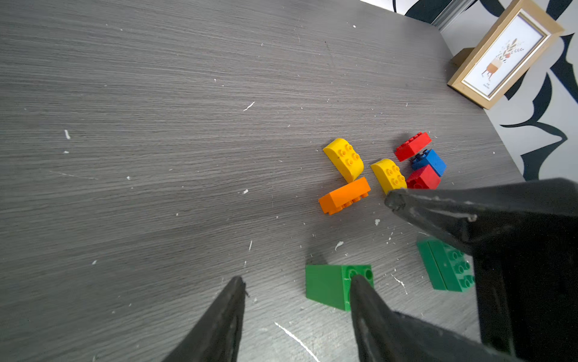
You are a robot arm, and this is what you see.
Is the orange brick at <340, 199> rightward of where the gripper currently is? Yes or no? -> Yes.
How far is the orange brick at <340, 199> in front of your fingers, counting only the direction they point? Roughly is fine. -> 14cm.
Tell me the sideways offset of the studs-up green brick at <328, 279> relative to the end effector. Roughly is fine. -> 3cm right.
At what distance from the camera does the small green brick at <454, 268> appear? Roughly is fine. -> 26cm.
How far should I advance the hand so its fingertips are level with the studs-up green brick at <328, 279>? Roughly is fine. -> 6cm.
Should the jaws be shifted right to match up with the small green brick at <454, 268>? Yes or no? -> Yes.
